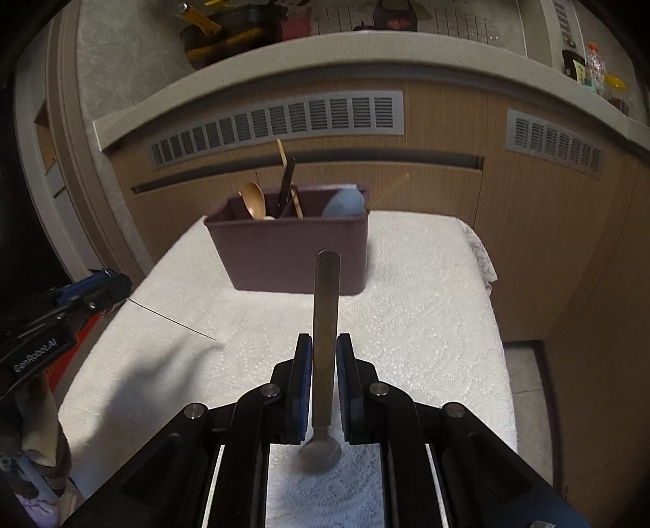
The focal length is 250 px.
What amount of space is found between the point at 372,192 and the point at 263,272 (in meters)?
0.271

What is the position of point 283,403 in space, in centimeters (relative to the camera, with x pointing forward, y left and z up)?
(7.1, 1.2, -4.0)

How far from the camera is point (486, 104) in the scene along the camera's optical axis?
0.279m

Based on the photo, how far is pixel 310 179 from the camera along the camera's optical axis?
458 mm

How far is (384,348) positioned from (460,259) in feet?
0.619

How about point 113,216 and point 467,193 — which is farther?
point 113,216

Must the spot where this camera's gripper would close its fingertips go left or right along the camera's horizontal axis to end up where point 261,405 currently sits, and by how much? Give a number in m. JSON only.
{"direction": "left", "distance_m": 0.019}

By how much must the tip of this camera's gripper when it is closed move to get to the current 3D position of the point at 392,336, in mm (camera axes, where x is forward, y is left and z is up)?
(117, -70, -26)

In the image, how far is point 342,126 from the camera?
1.236 feet

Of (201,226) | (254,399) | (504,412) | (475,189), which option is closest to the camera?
(254,399)

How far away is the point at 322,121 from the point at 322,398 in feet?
1.392

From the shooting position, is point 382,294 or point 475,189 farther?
point 475,189

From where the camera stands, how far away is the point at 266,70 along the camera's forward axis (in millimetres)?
307

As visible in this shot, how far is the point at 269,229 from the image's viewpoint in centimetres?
25.2

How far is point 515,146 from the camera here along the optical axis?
0.306 metres

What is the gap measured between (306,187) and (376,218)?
0.181 m

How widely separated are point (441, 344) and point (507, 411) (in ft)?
0.336

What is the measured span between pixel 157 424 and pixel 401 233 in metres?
0.428

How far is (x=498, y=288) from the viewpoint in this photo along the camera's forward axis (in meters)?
0.515

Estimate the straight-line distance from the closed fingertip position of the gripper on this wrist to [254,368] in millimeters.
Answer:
139

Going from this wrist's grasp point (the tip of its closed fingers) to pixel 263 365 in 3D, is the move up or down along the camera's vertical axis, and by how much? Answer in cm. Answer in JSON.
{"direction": "down", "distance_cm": 5.4}

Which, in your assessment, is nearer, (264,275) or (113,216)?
(264,275)

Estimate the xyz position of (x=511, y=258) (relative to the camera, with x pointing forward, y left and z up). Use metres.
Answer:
(0.450, -0.428, 0.040)

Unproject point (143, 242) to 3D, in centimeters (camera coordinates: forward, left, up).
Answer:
(68.7, 61.1, 11.4)

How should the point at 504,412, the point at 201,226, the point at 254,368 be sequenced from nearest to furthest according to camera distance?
the point at 504,412, the point at 254,368, the point at 201,226

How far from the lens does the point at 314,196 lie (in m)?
0.300

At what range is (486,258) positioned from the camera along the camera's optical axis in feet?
1.355
